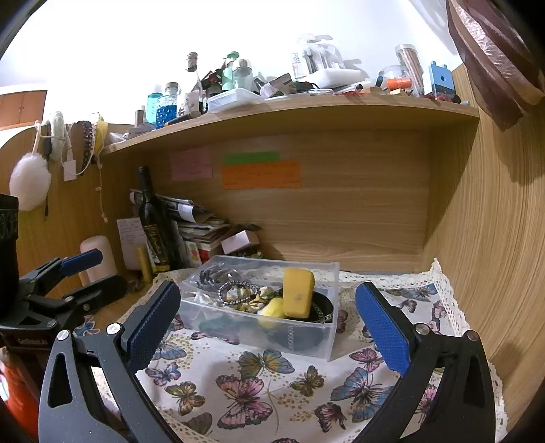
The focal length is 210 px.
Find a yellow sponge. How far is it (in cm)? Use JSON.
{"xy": [298, 296], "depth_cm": 26.1}
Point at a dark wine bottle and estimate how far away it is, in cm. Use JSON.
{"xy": [153, 225], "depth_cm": 41.1}
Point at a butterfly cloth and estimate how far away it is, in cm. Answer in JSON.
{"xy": [255, 385], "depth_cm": 21.1}
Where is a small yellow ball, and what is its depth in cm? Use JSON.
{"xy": [273, 308], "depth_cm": 27.4}
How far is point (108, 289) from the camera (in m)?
0.110
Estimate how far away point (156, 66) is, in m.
0.508
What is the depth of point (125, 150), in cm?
38.8
